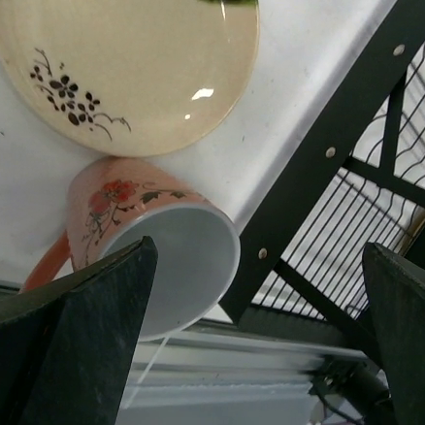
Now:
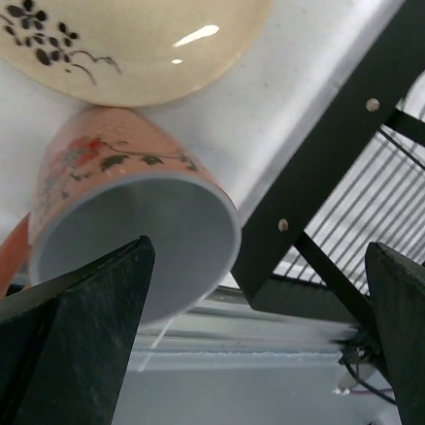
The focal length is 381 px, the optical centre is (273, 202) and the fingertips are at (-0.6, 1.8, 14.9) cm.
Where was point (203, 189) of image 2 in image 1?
[214, 216]
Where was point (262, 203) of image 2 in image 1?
[241, 237]
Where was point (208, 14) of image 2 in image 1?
[201, 84]
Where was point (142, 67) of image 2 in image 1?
[148, 125]
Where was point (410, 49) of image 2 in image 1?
[356, 109]
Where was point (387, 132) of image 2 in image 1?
[341, 174]
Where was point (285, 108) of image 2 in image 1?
[259, 157]
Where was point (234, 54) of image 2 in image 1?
[220, 114]
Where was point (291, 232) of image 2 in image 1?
[269, 259]
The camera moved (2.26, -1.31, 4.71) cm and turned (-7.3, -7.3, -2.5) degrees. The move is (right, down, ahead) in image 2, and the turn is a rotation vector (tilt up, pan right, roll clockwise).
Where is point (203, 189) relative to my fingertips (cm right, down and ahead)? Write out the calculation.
In image 1: (214, 216)
Lens distortion: small
Without the rotation = (214, 216) rotated by (7.3, 7.3, 2.5) degrees = (263, 166)
Disparity in x = 263 - 203 = 60 px
Pixels from centre = 263 - 273 = -10 px
Depth = (focal length × move right - pixels from centre × move ahead) / disparity = (381 × 2.26 - (-10) × 4.71) / 60 = (861.06 - (-47.1)) / 60 = 908.16 / 60 = 15.1 cm
Right of the camera = (x - centre x) × depth / focal length = (203 - 273) × 15.1 / 381 = -2.8 cm
Down from the camera = (y - centre y) × depth / focal length = (189 - 202) × 15.1 / 381 = -0.5 cm
From the fingertips = (right, down, depth) - fingertips = (-2.8, -0.5, 15.1) - (-0.6, 1.8, 14.9) = (-2.2, -2.3, 0.2) cm
Is that point where the fingertips would close? no
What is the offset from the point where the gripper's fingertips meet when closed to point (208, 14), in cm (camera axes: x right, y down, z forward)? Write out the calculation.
In image 1: (201, 84)
Lens distortion: small
Without the rotation = (201, 84) rotated by (7.3, 7.3, 2.5) degrees = (255, 28)
Disparity in x = 255 - 208 = 47 px
Pixels from centre = 255 - 273 = -18 px
Depth = (focal length × move right - pixels from centre × move ahead) / disparity = (381 × 2.26 - (-18) × 4.71) / 47 = (861.06 - (-84.78)) / 47 = 945.84 / 47 = 20.1 cm
Right of the camera = (x - centre x) × depth / focal length = (208 - 273) × 20.1 / 381 = -3.4 cm
Down from the camera = (y - centre y) × depth / focal length = (14 - 202) × 20.1 / 381 = -9.9 cm
From the fingertips = (right, down, depth) - fingertips = (-3.4, -9.9, 20.1) - (-0.6, 1.8, 14.9) = (-2.8, -11.7, 5.2) cm
Is that point where the fingertips would close? no
